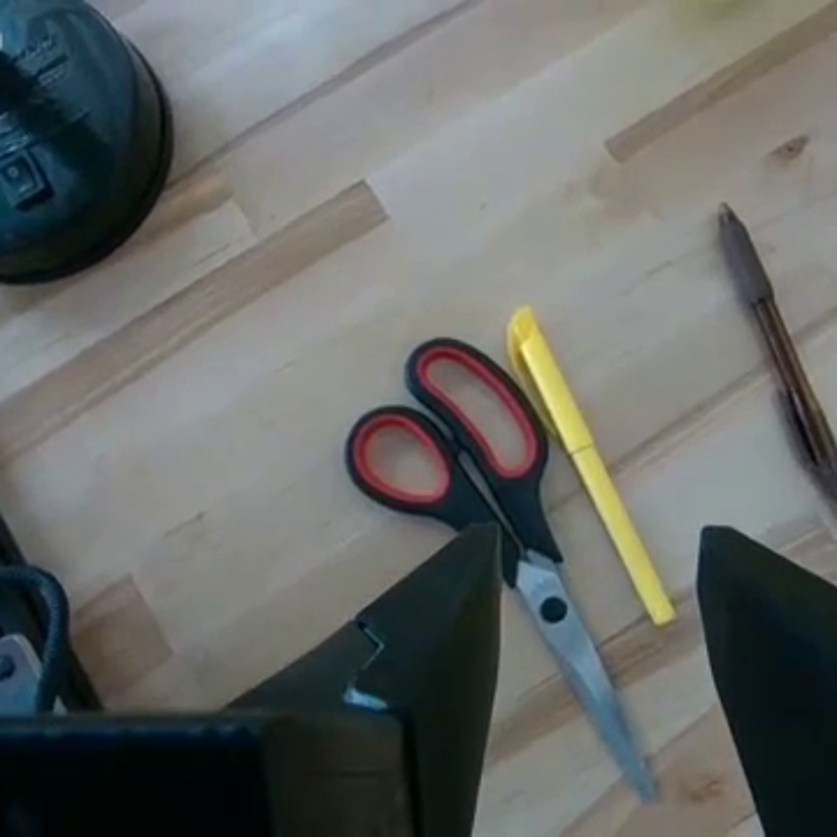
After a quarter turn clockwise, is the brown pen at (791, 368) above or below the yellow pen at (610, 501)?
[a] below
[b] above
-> a
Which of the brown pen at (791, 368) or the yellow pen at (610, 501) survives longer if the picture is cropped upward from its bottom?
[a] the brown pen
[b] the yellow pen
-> a
